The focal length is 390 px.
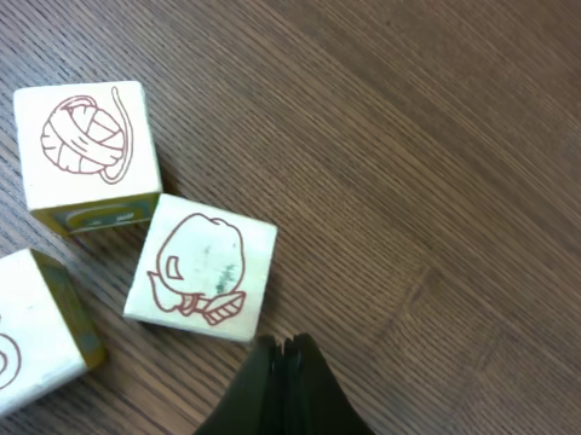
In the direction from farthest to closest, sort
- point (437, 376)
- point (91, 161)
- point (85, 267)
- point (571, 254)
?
point (571, 254)
point (437, 376)
point (85, 267)
point (91, 161)

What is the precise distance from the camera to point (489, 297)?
0.148m

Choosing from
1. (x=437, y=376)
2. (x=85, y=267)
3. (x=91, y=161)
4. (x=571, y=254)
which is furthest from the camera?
(x=571, y=254)

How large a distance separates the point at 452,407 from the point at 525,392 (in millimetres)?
32

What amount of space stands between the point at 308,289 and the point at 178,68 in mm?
87

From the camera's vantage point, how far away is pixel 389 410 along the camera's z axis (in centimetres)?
12.6

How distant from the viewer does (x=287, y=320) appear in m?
0.124

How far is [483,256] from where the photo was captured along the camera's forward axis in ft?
0.496

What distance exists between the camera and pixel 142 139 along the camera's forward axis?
9.5cm

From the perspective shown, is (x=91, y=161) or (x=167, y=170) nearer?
(x=91, y=161)

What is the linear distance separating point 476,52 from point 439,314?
0.392 feet

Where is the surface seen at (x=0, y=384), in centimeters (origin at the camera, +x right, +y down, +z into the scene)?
(-5.6, 3.3, 7.5)

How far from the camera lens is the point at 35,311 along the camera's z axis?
0.261ft

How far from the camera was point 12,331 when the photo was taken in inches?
3.05

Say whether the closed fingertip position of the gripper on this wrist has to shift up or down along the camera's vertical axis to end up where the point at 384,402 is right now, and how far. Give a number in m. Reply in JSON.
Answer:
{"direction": "down", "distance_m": 0.026}

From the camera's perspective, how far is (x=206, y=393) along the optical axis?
11.2 centimetres

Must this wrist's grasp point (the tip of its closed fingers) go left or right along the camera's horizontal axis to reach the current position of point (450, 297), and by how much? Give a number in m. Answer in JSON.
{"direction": "right", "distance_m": 0.060}

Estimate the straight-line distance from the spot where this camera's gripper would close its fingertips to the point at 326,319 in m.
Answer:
0.035

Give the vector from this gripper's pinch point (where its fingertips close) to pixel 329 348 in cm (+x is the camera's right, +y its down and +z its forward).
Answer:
(1.4, 0.8, 3.1)

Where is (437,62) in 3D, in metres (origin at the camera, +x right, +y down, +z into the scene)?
(0.063, -0.067, 0.169)

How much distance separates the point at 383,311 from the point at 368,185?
0.045 m

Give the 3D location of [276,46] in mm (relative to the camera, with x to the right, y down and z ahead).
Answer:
(-5, -65, 148)

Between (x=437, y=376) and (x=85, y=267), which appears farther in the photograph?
(x=437, y=376)

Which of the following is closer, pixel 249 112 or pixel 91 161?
pixel 91 161

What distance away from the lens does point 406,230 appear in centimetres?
14.4

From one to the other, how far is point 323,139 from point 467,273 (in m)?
0.074

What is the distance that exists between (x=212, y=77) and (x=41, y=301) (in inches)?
3.57
